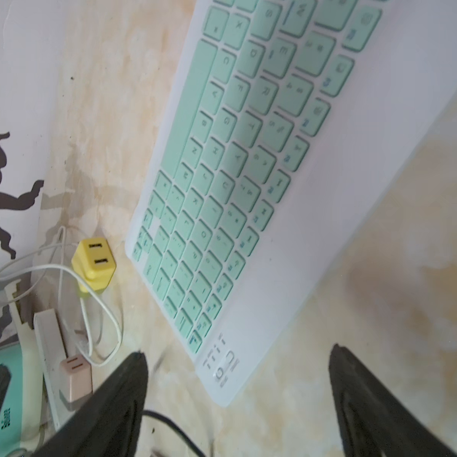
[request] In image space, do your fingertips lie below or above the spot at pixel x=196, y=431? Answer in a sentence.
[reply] In the photo, the fingertips are above the spot at pixel x=196, y=431.
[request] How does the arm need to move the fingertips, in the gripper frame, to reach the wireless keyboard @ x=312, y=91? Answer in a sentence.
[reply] To touch the wireless keyboard @ x=312, y=91, the robot must shift its gripper 3.5 cm right, 8.5 cm up and 7.2 cm forward.
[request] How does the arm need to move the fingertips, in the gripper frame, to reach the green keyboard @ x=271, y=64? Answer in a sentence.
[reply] To touch the green keyboard @ x=271, y=64, the robot must shift its gripper 1.7 cm right, 9.6 cm up and 9.1 cm forward.
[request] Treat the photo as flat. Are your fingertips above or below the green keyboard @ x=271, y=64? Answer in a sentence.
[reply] The fingertips appear below the green keyboard @ x=271, y=64 in the photo.
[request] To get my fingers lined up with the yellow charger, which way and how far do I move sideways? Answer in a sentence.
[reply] For the fingers to line up with the yellow charger, the hand should shift 14.5 cm left.
